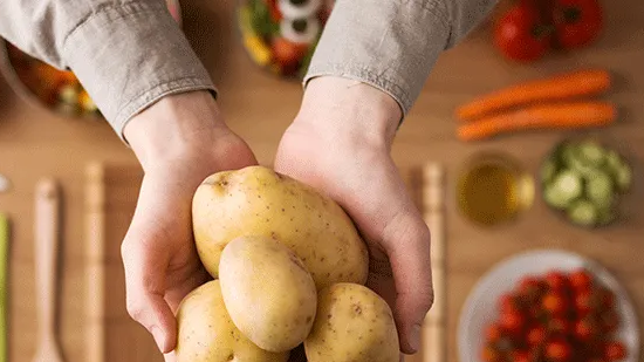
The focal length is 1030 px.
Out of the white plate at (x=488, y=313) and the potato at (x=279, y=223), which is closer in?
The potato, by the look of it.
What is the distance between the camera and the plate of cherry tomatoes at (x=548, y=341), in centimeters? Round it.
Around 111 centimeters.
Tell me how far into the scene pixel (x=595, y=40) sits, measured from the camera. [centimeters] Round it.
Pixel (x=595, y=40) sits about 114 centimeters away.
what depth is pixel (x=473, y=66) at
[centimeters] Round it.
Maybe 114 centimeters.
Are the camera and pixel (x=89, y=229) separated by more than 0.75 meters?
yes
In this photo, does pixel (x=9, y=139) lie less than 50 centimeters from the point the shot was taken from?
no
